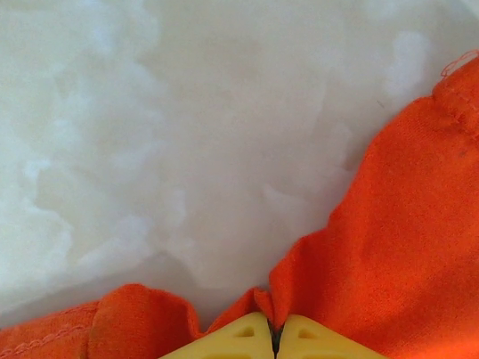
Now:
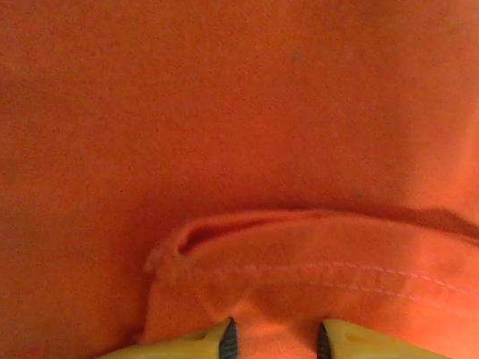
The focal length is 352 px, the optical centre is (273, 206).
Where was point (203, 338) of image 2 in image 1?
on the gripper
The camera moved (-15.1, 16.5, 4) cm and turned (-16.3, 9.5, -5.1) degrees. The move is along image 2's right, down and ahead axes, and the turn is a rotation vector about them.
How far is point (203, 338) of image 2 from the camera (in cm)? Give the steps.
In image 1: it moves with the camera, so can't triangulate
Depth by eye ≈ 7.8 cm
